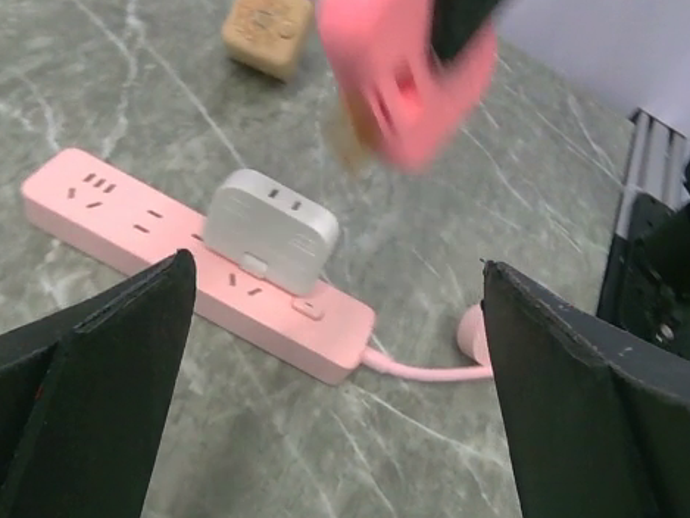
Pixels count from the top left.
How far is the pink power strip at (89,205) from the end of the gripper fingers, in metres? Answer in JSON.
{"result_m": 0.210}
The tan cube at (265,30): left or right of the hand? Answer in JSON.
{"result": "left"}
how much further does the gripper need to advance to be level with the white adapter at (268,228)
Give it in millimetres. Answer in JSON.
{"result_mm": 90}
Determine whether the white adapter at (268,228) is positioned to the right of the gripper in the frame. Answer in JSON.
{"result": false}
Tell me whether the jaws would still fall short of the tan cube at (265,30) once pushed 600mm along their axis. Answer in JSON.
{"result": false}
